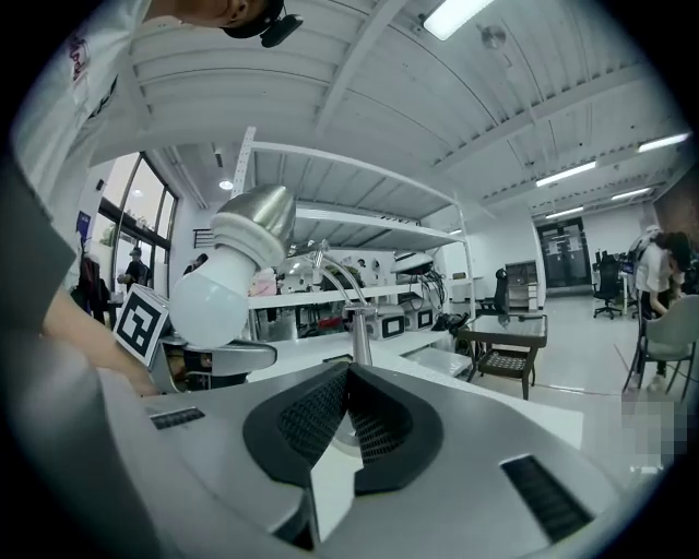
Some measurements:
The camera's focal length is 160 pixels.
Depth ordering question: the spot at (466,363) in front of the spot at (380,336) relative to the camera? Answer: no
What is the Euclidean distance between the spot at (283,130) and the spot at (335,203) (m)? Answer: 1.14
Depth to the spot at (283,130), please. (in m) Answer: 1.40
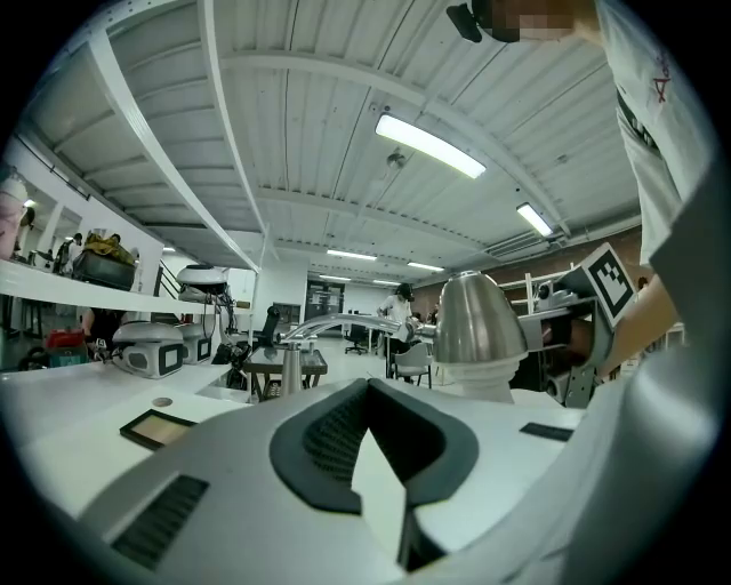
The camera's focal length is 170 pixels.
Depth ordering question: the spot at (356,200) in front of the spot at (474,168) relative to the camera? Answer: no
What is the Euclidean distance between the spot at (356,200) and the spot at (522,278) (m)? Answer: 4.23
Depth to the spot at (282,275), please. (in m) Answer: 4.90
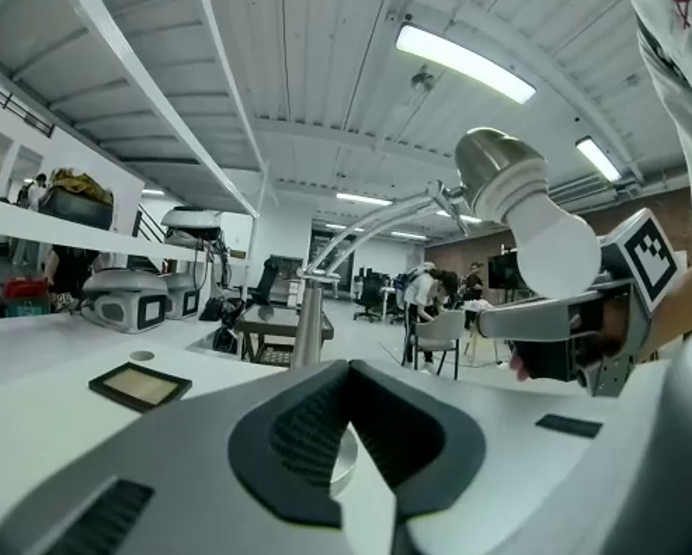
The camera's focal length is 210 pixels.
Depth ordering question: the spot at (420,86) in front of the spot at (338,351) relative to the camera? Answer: yes
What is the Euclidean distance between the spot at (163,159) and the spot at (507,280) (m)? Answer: 5.10
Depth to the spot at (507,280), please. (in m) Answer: 3.68
